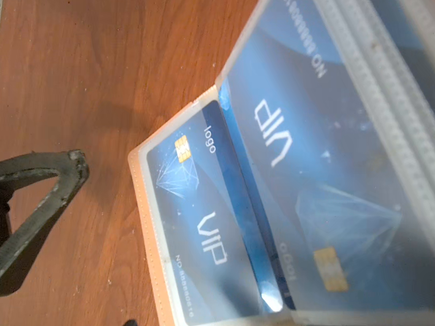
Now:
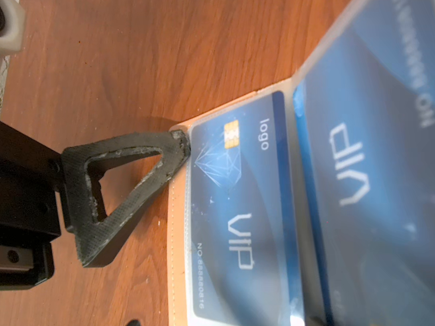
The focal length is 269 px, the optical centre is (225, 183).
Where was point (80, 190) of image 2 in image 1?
moved
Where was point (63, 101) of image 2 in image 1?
[53, 64]
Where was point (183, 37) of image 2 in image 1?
out of view
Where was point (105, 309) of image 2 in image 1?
[96, 259]
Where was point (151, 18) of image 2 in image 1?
out of view
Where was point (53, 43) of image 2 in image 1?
[42, 4]
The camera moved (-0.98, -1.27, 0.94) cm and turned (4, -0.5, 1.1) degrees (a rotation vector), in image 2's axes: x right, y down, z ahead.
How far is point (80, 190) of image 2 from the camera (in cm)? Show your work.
Match in image 1: it moved, so can't triangulate
Depth by eye ≈ 15.3 cm
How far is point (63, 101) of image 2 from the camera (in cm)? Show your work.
Match in image 1: (53, 64)
Lens distortion: small, but non-square pixels can throw off triangulation
Depth by eye ≈ 25.1 cm
